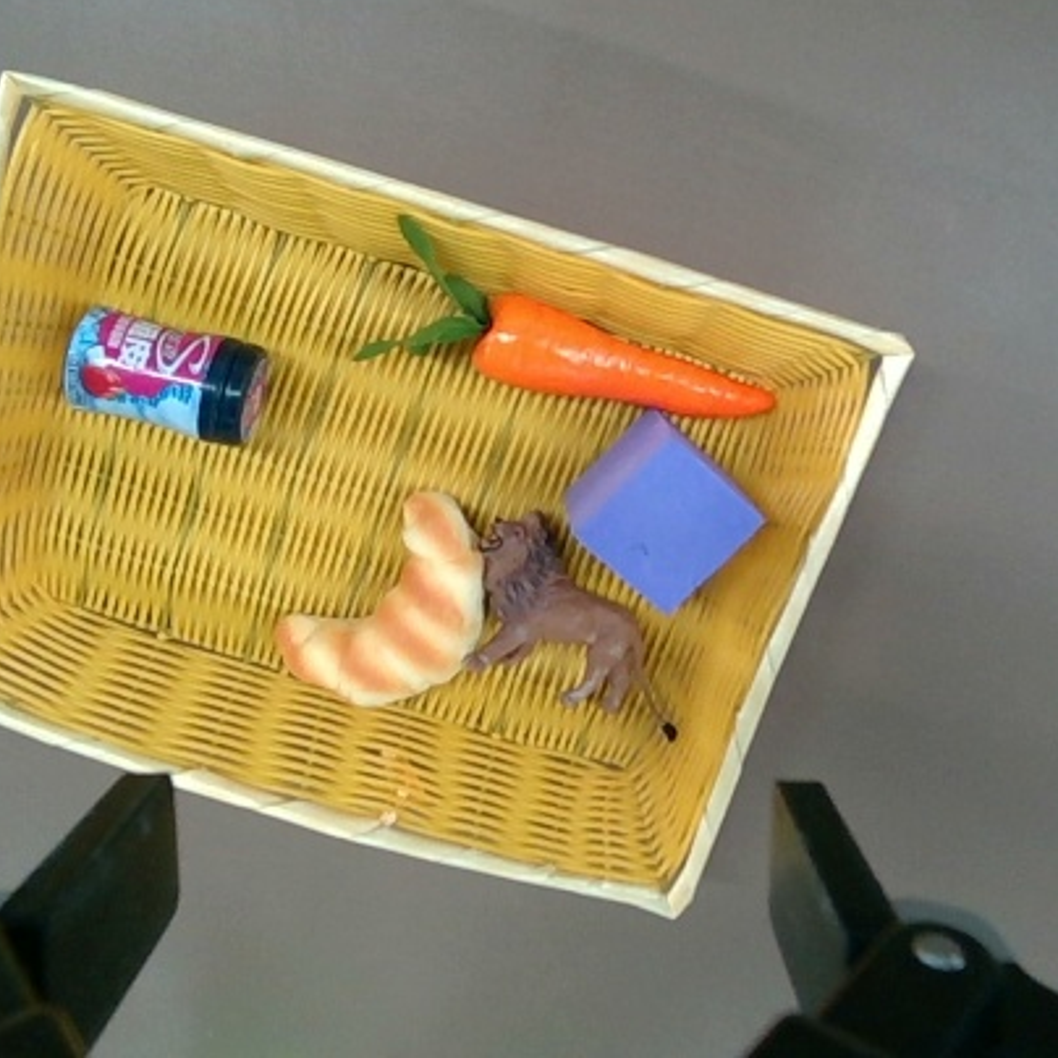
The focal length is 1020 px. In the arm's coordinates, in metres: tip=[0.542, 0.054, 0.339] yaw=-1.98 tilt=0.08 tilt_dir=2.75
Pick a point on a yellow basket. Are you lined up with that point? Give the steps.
Yellow basket: pixel (438, 213)
Where the gripper would land: (520, 425)
Offset right in the picture ≈ -0.031 m
Offset up in the picture ≈ 0.100 m
Picture right, in the arm's axes = (cos(yaw), sin(yaw)) = (cos(-1.98), sin(-1.98)) = (-0.398, -0.917)
Picture up, in the arm's axes = (-sin(yaw), cos(yaw)) = (0.917, -0.398)
Move = offset right × picture right + offset up × picture up = -0.031 × (-0.398, -0.917) + 0.100 × (0.917, -0.398) = (0.104, -0.011) m
Target = tip + move = (0.542, 0.054) + (0.104, -0.011) = (0.646, 0.043) m
Length of the move = √(0.104² + (-0.011)²) = 0.105 m
Lined up (within 0.02 m)? 0.105 ≥ 0.02, so no
